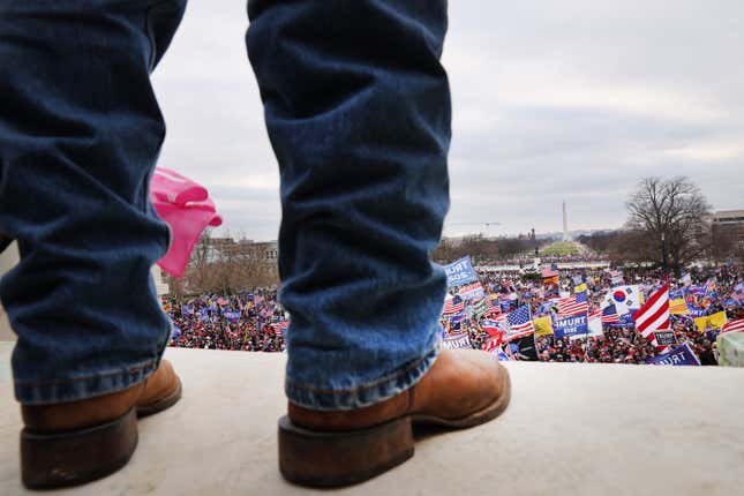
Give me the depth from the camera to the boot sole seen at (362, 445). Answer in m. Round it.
around 0.57 m

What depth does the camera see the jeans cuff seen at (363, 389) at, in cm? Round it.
around 56 cm

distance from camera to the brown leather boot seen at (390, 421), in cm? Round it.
around 59 cm

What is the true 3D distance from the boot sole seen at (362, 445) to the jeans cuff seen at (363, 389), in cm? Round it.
around 5 cm

